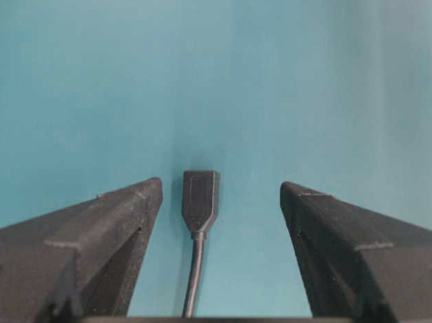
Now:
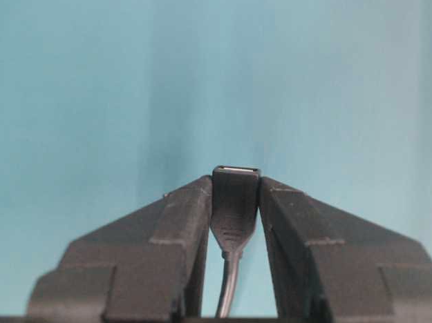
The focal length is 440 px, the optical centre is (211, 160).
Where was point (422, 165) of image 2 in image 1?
[392, 150]
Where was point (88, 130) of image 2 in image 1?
[91, 133]
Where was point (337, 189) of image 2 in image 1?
[316, 176]
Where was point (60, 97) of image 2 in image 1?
[67, 106]
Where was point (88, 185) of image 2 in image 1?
[90, 181]
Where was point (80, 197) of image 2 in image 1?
[83, 192]
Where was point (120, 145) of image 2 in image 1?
[119, 145]
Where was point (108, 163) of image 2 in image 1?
[109, 161]
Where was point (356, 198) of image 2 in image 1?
[334, 183]
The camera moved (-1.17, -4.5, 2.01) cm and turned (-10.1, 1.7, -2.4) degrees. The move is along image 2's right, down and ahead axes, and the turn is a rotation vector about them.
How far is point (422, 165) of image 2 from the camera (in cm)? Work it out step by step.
Same point in image 1: (392, 150)
Lens distortion: small
With the camera's turn undone = (392, 150) rotated by (10.1, -1.7, 2.4) degrees = (382, 79)
Disparity in y = 79 - 165 = -86 px
Pixels from centre = 79 - 160 = -81 px
Depth = (focal length · move down - pixels from centre · move ahead) / disparity = (440 · (-4.5) - (-81) · 2.01) / (-86) = (-1980 - (-162.81)) / (-86) = -1817.19 / (-86) = 21.1 cm
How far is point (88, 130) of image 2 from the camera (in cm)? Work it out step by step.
Same point in image 1: (91, 133)
Lens distortion: small
With the camera's turn undone = (91, 133) rotated by (10.1, -1.7, 2.4) degrees = (76, 47)
Disparity in y = 47 - 130 = -83 px
Pixels from centre = 47 - 160 = -113 px
Depth = (focal length · move down - pixels from centre · move ahead) / disparity = (440 · (-4.5) - (-113) · 2.01) / (-83) = (-1980 - (-227.13)) / (-83) = -1752.87 / (-83) = 21.1 cm
